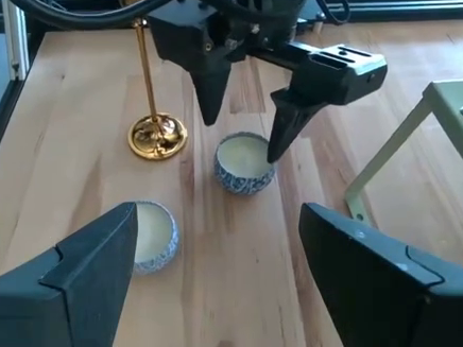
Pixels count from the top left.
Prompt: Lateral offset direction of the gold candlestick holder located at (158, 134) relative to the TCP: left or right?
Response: left

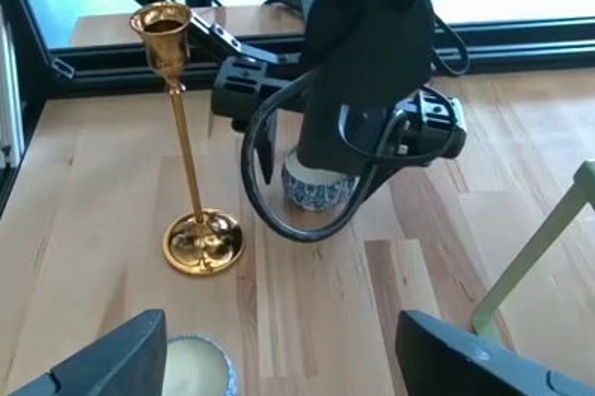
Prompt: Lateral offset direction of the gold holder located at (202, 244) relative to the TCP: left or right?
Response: left

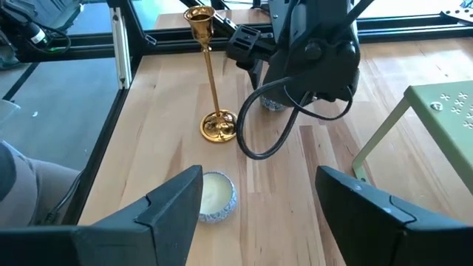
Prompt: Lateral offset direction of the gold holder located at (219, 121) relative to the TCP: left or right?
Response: left

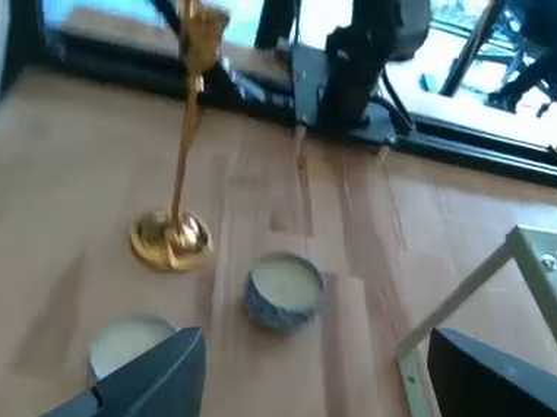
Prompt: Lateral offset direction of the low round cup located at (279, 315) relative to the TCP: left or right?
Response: left

